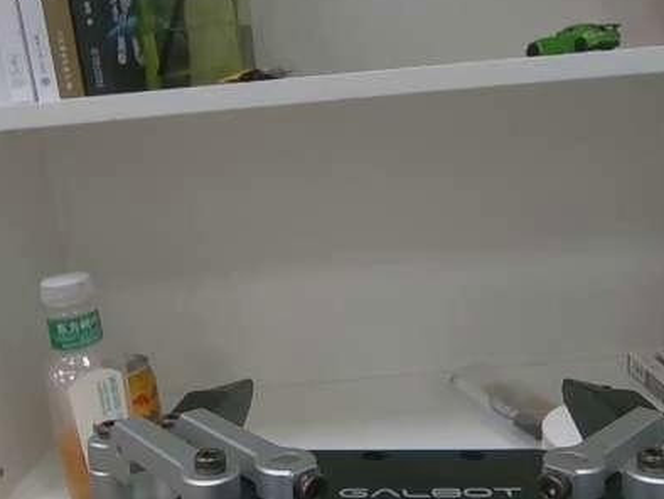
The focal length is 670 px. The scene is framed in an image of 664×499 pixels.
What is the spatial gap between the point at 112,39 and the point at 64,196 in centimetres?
27.0

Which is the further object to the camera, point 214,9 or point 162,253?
point 162,253

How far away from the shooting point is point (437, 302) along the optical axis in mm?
755

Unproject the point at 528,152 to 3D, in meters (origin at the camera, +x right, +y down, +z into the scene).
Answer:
(0.214, -0.105, 0.707)

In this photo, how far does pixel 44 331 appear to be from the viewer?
2.340ft

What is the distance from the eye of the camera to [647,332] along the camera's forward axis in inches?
29.57

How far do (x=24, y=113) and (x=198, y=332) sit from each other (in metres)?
0.356

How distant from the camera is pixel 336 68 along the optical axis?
699 mm

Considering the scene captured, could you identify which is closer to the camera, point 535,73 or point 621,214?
point 535,73

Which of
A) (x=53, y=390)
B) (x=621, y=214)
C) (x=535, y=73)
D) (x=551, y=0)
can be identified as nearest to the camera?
(x=535, y=73)

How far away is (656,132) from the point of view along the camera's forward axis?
2.277 ft

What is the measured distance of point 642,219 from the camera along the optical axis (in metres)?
0.719

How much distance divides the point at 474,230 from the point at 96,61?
418mm

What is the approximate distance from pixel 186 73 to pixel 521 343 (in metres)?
0.470

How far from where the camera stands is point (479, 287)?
748 mm

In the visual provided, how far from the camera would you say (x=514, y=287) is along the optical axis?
74.6 centimetres

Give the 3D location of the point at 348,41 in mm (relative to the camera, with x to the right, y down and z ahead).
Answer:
(17, -218, 692)

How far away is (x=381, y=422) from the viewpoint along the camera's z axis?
679 mm

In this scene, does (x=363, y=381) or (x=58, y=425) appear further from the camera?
(x=363, y=381)

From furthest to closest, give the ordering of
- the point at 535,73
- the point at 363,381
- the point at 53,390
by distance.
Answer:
the point at 363,381 > the point at 53,390 > the point at 535,73

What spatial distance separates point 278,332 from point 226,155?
21.0 centimetres

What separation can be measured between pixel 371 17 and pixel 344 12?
2.8cm

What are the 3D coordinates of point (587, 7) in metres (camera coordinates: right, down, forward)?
(0.266, -0.252, 0.669)
